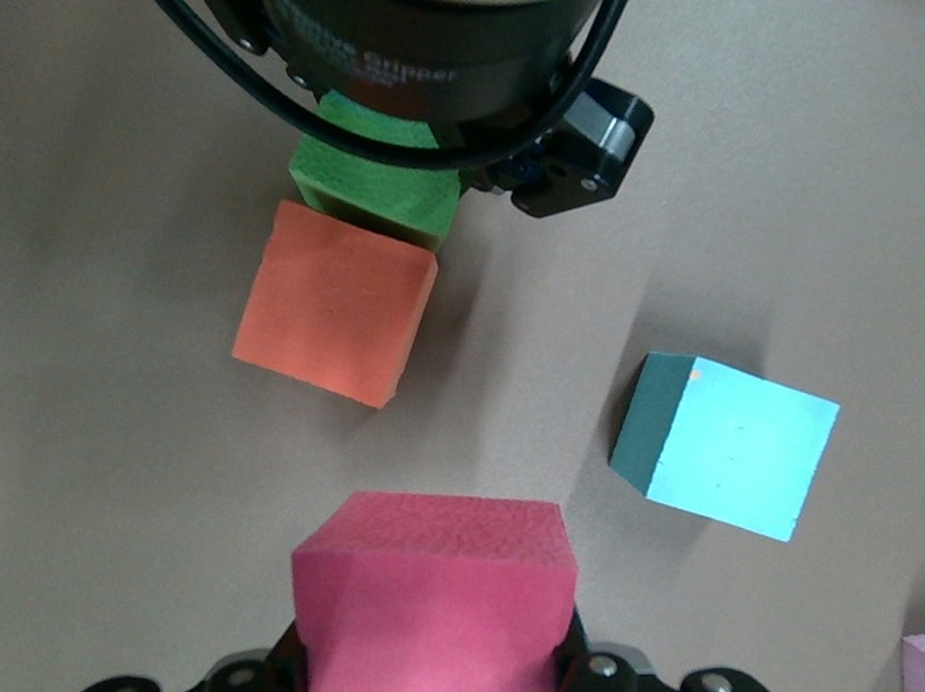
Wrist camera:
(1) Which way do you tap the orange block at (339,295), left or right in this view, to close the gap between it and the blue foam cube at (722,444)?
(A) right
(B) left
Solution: A
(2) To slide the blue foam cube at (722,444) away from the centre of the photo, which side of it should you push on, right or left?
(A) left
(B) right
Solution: A
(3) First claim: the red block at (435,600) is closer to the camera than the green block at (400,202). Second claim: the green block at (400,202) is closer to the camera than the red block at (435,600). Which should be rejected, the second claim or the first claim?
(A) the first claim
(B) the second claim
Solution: B
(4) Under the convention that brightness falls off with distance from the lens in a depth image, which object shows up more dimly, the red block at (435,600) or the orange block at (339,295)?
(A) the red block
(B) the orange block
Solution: B
